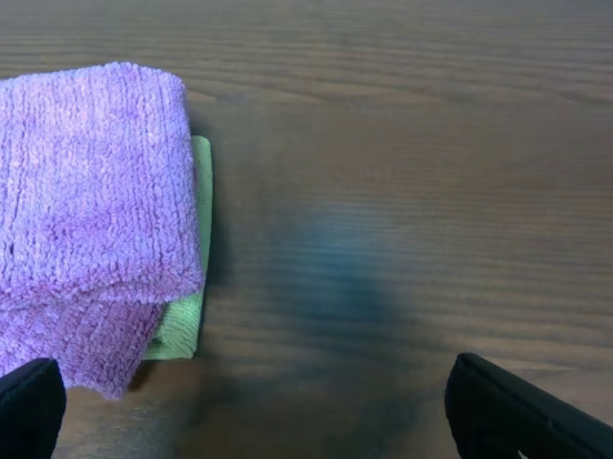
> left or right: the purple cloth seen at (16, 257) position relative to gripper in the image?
Left
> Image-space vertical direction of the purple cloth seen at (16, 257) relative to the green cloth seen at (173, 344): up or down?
Up
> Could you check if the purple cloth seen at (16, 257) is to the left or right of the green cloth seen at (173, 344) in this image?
Left
